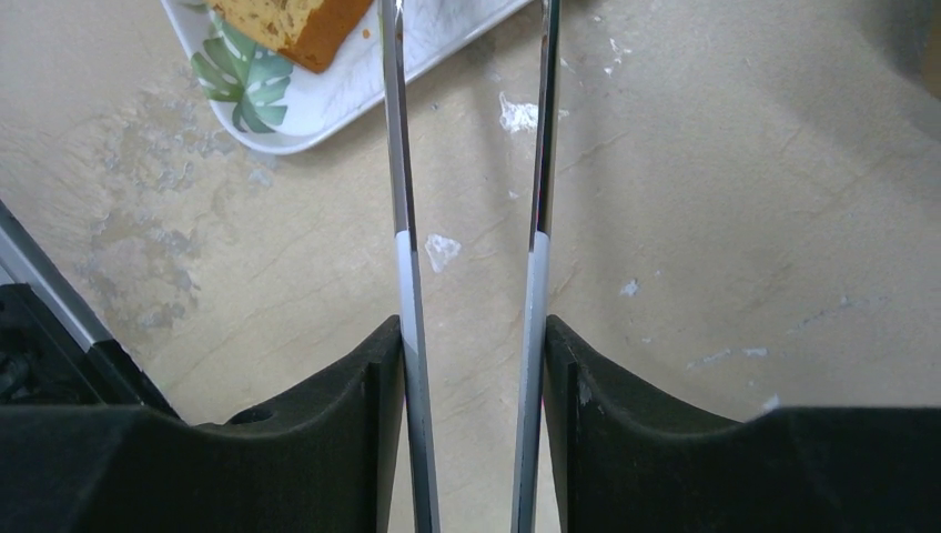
Q: Camera view: the floral tray located at (x=334, y=101) left or right of the gripper?
[A] left [B] right
A: [A] left
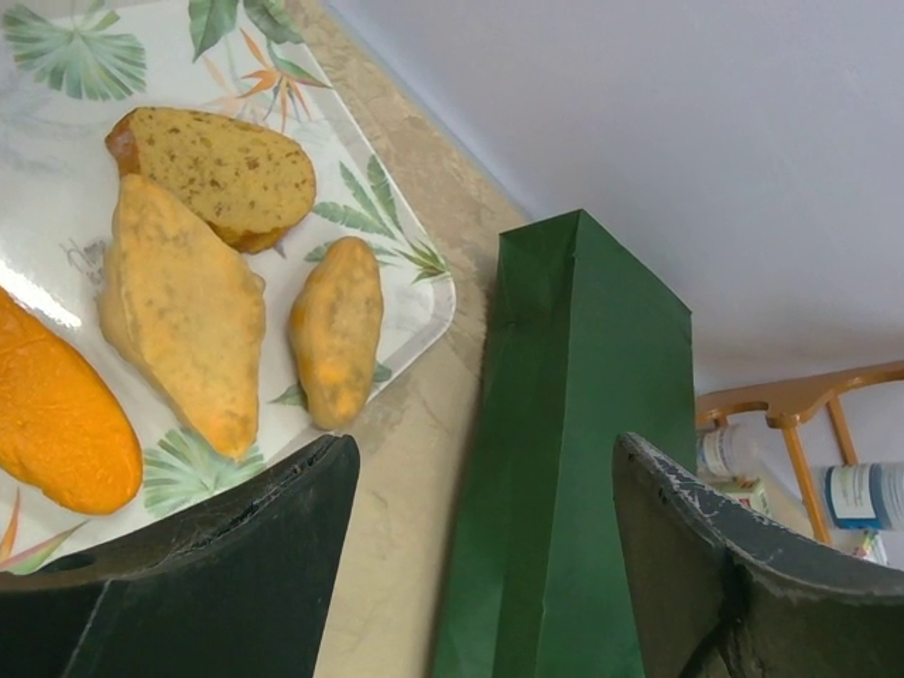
Q: Camera view: the floral tray located at (x=4, y=143) left or right of the gripper?
[A] left [B] right
A: [A] left
